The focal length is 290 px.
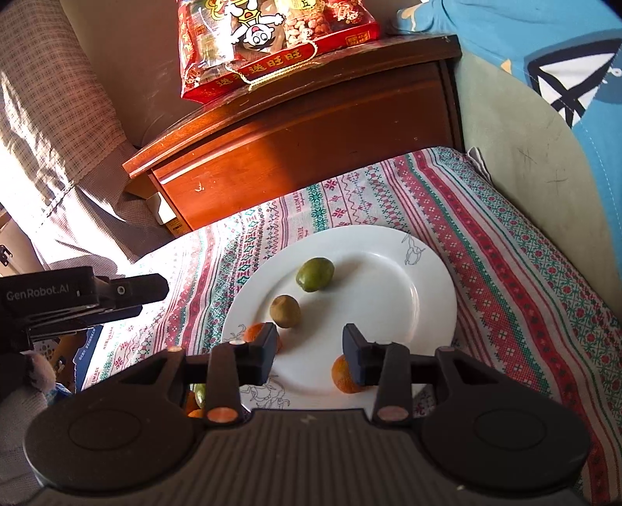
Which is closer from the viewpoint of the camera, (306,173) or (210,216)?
(306,173)

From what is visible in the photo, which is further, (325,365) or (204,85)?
(204,85)

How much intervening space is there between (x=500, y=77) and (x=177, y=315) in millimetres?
436

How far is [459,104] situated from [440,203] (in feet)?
0.546

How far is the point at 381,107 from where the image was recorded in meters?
0.318

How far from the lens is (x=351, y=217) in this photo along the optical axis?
1.086ft

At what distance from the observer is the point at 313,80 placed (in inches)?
11.25

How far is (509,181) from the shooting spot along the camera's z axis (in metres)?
0.255

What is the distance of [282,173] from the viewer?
387mm

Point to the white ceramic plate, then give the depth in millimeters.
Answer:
[427,288], 214 millimeters

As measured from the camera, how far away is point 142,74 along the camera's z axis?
1.942ft

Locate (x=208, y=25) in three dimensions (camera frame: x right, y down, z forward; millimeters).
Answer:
(-185, -442, 384)

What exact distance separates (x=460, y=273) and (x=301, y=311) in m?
0.143

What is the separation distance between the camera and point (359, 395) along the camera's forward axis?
0.178 m

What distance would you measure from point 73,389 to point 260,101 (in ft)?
2.092

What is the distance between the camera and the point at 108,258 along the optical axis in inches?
21.56

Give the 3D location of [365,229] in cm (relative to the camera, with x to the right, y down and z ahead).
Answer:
(5.8, -3.2, 28.6)

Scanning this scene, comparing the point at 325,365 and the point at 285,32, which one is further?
the point at 285,32
